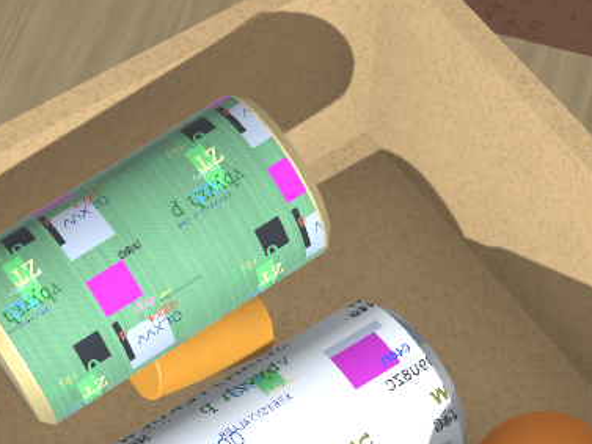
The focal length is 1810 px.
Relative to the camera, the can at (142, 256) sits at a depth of 607 millimetres.
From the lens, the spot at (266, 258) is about 625 millimetres away.
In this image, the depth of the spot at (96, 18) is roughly 851 millimetres.
